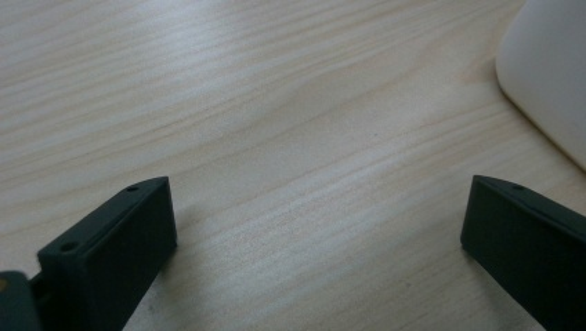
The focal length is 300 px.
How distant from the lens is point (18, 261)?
0.095 m

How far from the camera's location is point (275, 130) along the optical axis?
0.117 m

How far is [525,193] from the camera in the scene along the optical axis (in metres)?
0.072

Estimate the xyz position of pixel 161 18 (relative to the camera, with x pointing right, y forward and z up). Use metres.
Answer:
(-0.065, 0.146, 0.072)

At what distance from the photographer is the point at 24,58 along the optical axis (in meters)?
0.134

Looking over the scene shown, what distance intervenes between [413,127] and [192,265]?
9.5 centimetres

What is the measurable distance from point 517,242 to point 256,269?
70mm

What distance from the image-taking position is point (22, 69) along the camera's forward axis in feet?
0.429

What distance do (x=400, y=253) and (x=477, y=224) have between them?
0.025 m

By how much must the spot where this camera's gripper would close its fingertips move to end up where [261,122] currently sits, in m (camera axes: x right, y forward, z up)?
(-0.022, 0.005, 0.025)

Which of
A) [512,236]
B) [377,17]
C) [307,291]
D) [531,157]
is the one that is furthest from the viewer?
[377,17]

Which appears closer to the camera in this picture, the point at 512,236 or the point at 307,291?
the point at 512,236

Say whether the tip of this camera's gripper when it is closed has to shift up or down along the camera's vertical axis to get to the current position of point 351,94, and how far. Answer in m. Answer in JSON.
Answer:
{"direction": "up", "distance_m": 0.037}

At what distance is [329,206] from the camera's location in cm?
10.3

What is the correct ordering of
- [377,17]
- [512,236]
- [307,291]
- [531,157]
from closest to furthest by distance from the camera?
[512,236], [307,291], [531,157], [377,17]

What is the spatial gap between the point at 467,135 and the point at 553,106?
1.13 inches

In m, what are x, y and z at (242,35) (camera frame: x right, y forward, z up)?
(-0.024, 0.141, 0.062)

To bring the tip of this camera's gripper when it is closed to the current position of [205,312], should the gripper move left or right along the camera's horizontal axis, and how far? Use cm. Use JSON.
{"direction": "left", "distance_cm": 3.6}

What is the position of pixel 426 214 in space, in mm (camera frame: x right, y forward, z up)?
(45, 102, -17)

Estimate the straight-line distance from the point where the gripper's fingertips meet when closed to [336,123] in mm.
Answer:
26

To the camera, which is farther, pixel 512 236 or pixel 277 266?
pixel 277 266

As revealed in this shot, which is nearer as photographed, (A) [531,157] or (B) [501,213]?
(B) [501,213]

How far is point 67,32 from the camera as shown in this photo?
0.142 metres

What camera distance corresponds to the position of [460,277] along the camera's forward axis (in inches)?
3.65

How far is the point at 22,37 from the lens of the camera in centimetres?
14.0

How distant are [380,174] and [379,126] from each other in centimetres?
2.1

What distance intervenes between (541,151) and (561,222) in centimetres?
6.8
